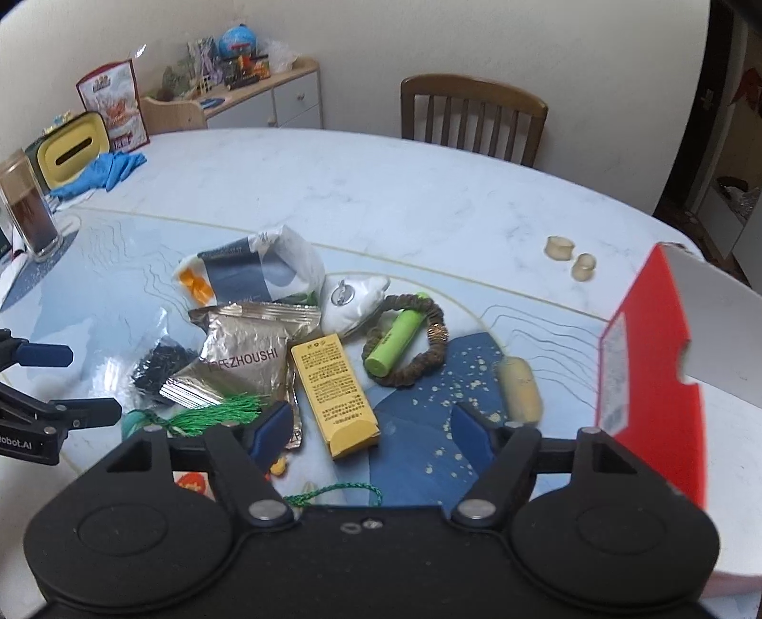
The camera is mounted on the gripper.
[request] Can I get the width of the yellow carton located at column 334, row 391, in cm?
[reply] 3.1 centimeters
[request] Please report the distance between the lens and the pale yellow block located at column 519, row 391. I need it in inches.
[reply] 8.7 inches
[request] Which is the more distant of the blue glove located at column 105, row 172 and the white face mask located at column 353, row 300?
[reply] the blue glove
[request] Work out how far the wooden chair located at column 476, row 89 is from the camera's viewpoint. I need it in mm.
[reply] 871 millimeters
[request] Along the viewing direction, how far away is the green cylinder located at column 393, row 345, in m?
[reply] 0.236 meters
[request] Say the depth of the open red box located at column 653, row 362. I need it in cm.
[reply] 16.1 centimeters
